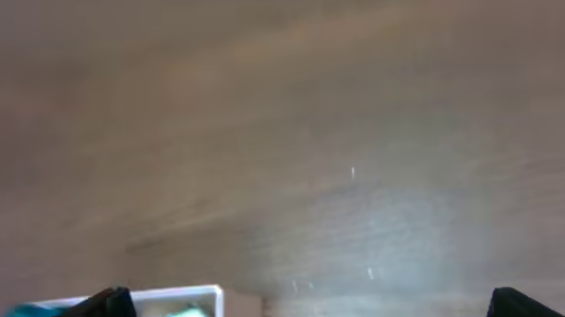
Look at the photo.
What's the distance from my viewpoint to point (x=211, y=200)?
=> 44.0 centimeters or so.
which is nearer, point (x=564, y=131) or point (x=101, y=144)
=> Pretty sure it's point (x=564, y=131).
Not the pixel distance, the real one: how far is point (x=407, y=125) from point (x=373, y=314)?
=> roughly 20.5 centimeters
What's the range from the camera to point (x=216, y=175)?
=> Looks like 45.3 centimeters.
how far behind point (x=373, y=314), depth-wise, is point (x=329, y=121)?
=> Just about 10.1 centimeters.
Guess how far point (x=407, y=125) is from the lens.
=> It's about 41.0 centimeters away.
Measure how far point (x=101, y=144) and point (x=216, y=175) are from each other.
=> approx 18.8 centimeters
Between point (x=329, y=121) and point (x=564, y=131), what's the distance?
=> ~24.5 centimeters
